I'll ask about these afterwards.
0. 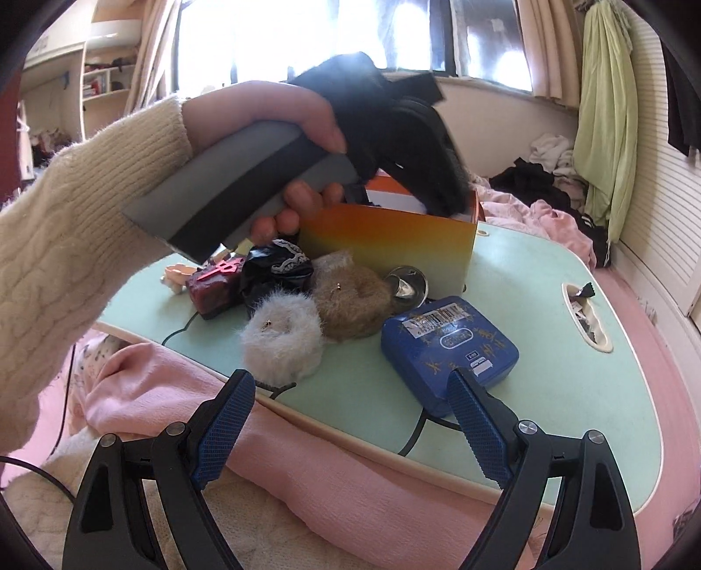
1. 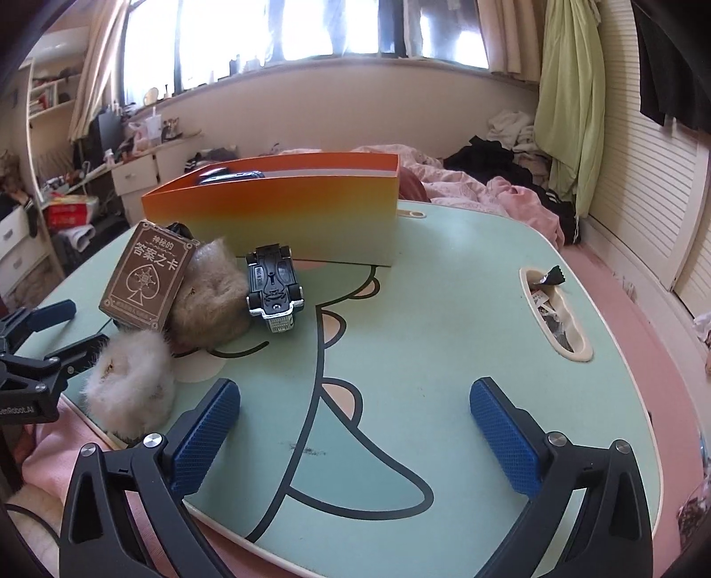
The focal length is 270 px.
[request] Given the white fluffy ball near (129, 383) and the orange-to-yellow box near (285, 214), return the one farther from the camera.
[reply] I'd go with the orange-to-yellow box.
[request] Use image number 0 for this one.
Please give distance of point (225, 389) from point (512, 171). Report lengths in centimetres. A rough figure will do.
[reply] That's roughly 132 centimetres.
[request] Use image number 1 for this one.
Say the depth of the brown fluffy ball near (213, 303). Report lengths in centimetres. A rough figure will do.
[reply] Depth: 13 centimetres.
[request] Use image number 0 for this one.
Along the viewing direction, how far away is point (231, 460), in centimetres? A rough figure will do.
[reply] Maybe 10 centimetres.
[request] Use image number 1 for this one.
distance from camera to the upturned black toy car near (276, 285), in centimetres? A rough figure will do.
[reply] About 15 centimetres from the camera.
